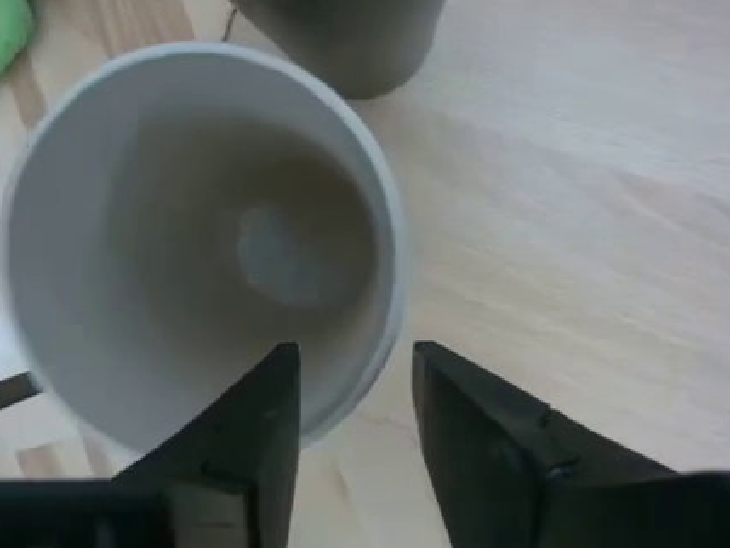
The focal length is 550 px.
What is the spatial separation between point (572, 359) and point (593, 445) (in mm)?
168

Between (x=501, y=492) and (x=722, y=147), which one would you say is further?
(x=722, y=147)

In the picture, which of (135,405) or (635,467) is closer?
(635,467)

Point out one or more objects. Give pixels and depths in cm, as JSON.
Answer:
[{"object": "beige-grey cup", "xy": [201, 247], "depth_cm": 19.6}]

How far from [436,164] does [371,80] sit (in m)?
0.048

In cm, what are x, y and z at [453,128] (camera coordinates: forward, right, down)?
(22.2, 3.4, -5.7)

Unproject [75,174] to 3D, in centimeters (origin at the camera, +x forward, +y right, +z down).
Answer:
(11.9, -6.6, -2.3)

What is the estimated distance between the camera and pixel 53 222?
11.7 centimetres

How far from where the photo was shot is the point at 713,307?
221 millimetres

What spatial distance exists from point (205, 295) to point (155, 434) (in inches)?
3.22

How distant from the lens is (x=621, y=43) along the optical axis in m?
0.216

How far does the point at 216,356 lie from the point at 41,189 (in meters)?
0.073

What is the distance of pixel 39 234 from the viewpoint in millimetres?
114

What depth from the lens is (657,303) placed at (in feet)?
0.730

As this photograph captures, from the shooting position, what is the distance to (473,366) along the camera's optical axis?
0.094 m

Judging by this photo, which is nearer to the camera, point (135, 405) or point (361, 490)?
point (135, 405)

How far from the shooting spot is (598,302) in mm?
224

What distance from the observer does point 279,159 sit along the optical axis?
6.92 inches
